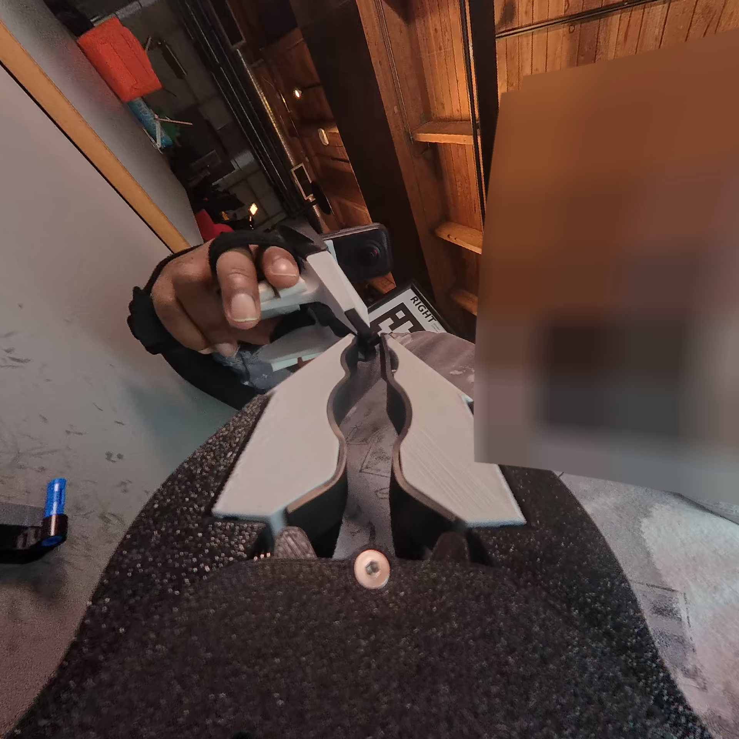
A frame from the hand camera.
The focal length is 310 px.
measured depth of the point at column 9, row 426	12.7 cm
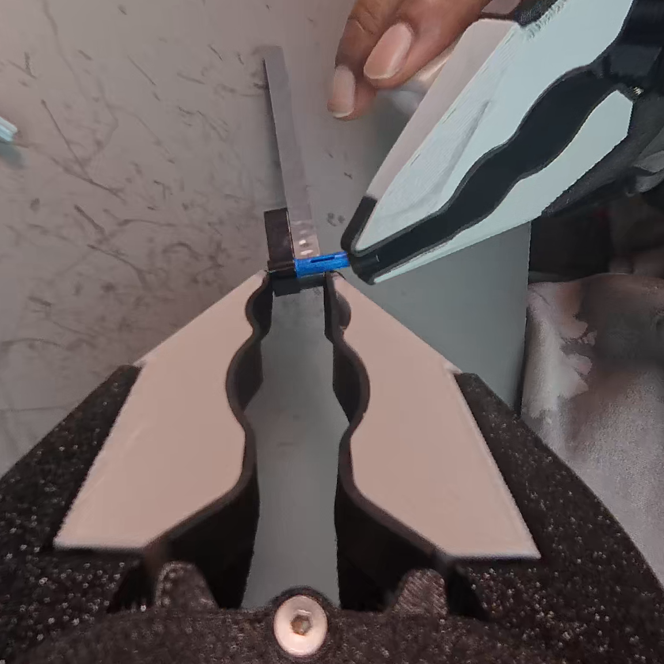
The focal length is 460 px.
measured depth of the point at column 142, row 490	6.9 cm
